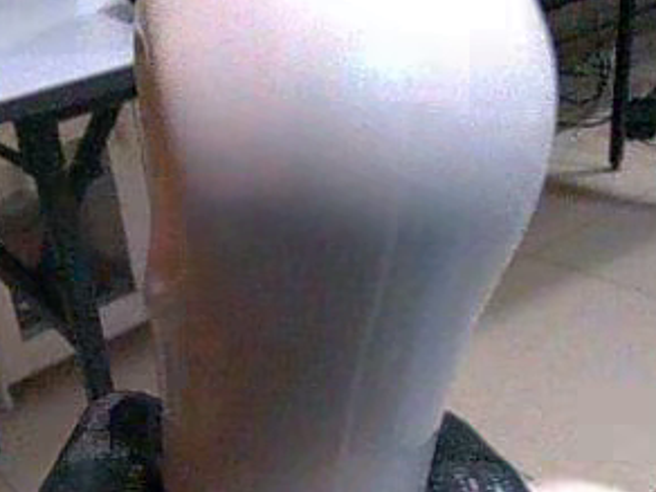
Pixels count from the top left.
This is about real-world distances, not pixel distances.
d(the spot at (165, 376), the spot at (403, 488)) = 2 cm.
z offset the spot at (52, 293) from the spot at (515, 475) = 71 cm.
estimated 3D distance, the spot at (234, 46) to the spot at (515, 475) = 4 cm.
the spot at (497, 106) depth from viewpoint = 6 cm.
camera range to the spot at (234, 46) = 6 cm.
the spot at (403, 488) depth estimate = 6 cm.
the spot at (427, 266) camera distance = 6 cm.
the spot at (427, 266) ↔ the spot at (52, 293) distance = 76 cm.
